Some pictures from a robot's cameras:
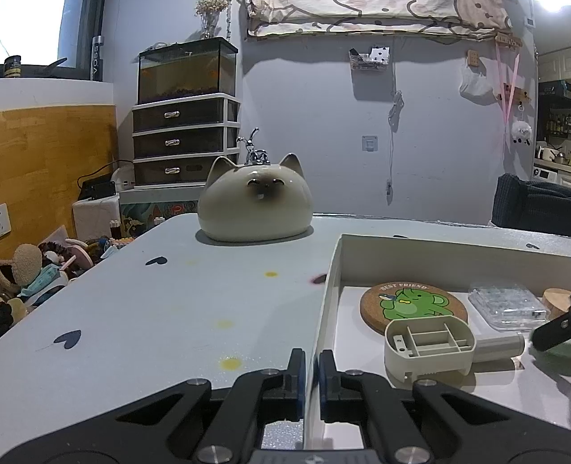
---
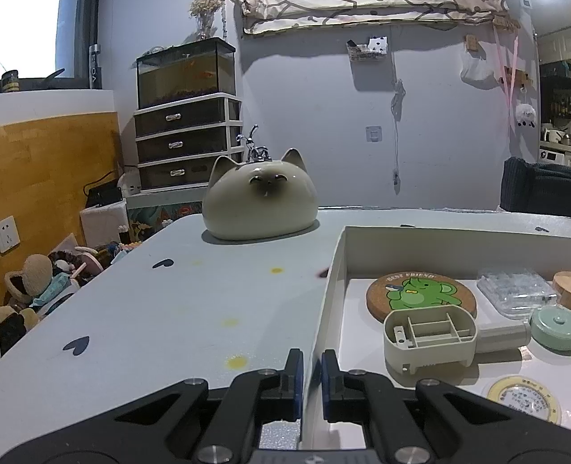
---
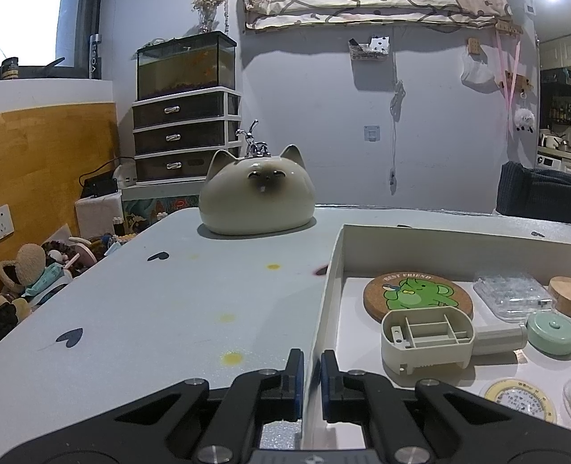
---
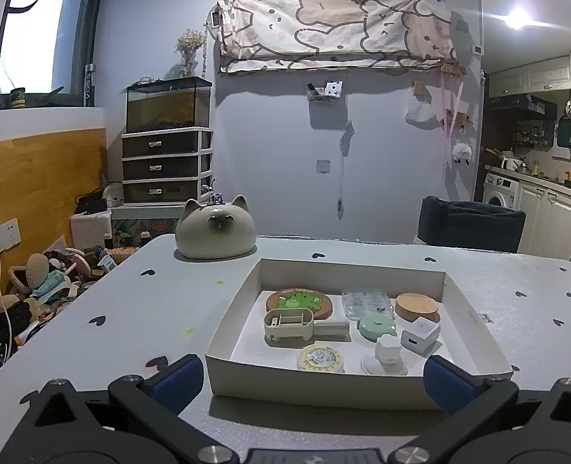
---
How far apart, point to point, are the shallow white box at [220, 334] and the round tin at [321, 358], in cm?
11.6 centimeters
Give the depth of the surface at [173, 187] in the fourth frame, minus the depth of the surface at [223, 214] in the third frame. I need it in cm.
75.8 centimeters
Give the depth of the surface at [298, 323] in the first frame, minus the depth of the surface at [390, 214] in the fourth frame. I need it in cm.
-111.9 centimeters
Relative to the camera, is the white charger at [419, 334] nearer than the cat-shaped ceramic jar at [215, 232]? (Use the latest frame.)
yes
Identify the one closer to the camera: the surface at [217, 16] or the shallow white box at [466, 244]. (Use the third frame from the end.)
the shallow white box at [466, 244]
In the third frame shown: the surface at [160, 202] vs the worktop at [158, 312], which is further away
the surface at [160, 202]
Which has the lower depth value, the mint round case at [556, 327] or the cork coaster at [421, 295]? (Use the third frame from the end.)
the mint round case
